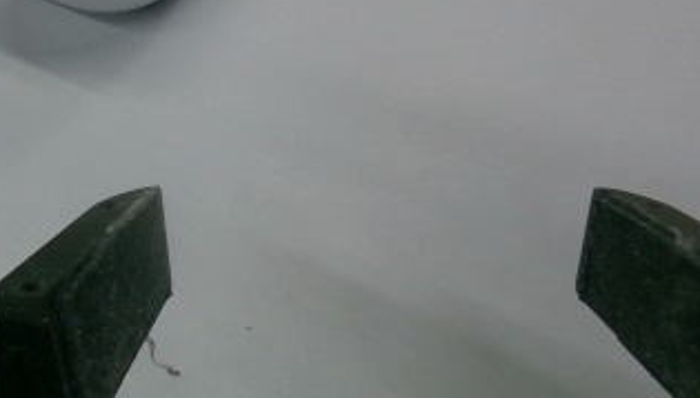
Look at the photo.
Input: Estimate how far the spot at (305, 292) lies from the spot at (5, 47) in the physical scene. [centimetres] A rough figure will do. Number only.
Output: 20
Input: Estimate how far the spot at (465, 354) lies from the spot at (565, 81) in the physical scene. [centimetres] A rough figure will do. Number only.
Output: 10
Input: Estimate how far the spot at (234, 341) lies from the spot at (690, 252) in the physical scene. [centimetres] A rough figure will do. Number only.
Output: 11
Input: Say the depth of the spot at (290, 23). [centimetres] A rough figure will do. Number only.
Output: 21
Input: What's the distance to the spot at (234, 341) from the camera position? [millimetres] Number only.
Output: 134
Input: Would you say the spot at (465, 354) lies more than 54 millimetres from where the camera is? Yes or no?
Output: Yes.
